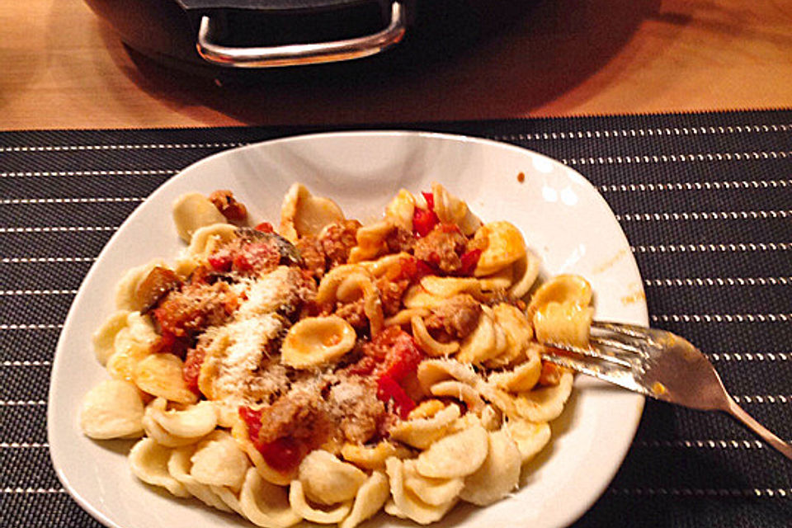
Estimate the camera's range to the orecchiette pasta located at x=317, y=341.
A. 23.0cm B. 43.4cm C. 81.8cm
B.
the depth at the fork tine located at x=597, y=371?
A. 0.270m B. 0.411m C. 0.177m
B.
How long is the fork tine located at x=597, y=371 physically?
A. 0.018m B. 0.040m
B.
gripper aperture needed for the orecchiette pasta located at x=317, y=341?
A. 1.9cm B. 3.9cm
A.
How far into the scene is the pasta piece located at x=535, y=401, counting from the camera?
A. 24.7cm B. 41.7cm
B.
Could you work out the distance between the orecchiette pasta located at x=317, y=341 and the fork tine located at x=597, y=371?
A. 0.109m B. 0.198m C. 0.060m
A.
